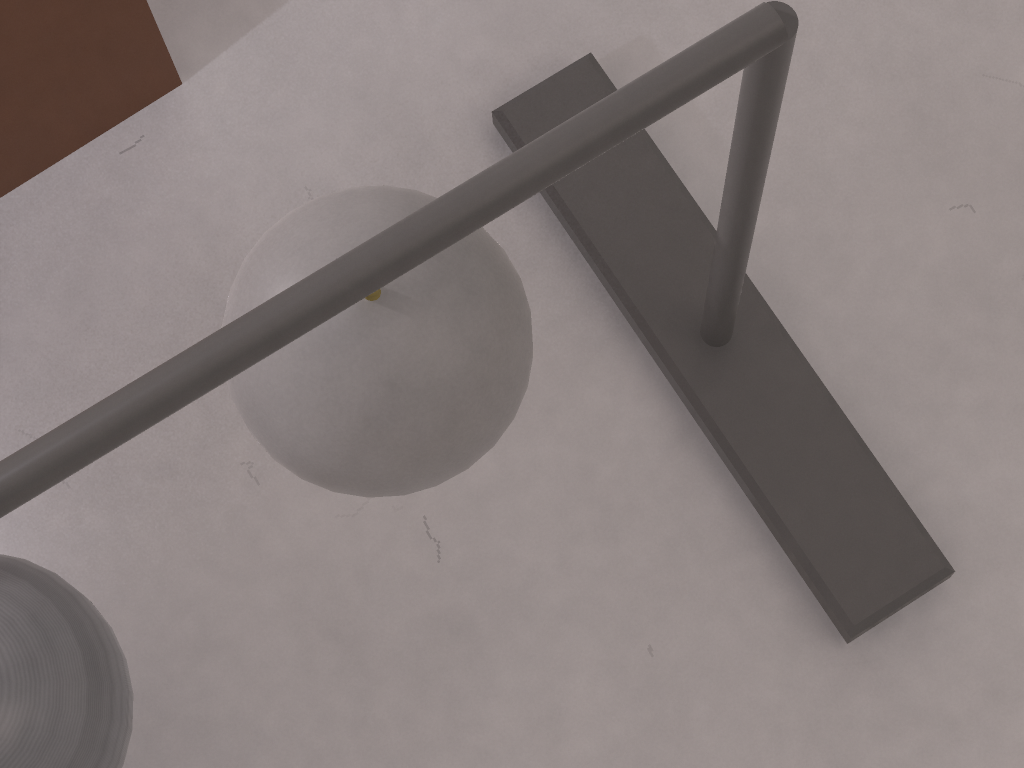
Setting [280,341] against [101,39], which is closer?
[280,341]

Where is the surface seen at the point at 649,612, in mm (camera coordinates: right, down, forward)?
(33, 55, 544)

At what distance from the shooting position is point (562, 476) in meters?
0.554

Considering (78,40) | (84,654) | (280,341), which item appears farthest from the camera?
(78,40)

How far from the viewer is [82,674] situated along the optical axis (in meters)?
0.448

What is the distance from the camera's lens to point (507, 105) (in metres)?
0.569

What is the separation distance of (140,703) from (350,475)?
0.562 feet

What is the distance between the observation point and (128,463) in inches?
21.99

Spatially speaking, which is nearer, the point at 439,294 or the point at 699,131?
the point at 439,294

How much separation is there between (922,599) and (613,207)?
123mm

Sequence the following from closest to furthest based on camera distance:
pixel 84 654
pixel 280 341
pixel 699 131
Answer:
pixel 280 341 < pixel 84 654 < pixel 699 131

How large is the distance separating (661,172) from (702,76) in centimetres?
18.8

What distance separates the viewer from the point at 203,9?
592 millimetres

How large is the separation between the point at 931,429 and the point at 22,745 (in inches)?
9.39

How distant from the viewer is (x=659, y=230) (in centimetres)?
55.8

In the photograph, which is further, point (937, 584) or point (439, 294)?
point (937, 584)

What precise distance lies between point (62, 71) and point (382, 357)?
7.75 inches

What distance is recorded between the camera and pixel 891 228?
1.867 feet

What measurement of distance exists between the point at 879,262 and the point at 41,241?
21.4 centimetres

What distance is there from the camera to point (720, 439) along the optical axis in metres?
0.544

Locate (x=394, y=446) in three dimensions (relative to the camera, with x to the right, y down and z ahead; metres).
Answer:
(-0.020, 0.011, 0.388)

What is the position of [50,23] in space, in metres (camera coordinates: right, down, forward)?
(-0.107, -0.084, 0.521)

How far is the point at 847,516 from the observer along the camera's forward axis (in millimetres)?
537
